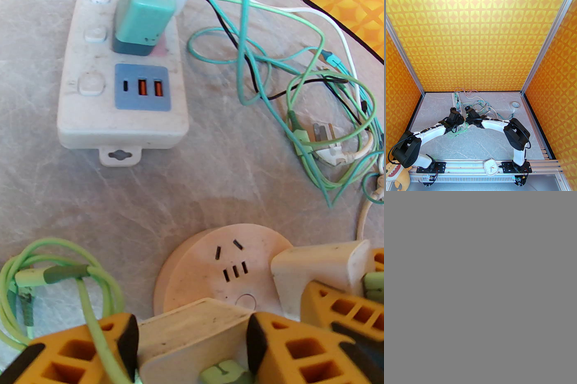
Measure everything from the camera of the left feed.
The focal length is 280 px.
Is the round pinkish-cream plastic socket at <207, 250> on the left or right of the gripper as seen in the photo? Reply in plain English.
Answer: Right, as far as I can tell.
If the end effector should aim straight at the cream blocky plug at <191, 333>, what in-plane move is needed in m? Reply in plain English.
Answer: 0.008 m right and 0.009 m down to line up with the cream blocky plug at <191, 333>.
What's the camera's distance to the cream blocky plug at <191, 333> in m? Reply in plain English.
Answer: Looks like 0.091 m.
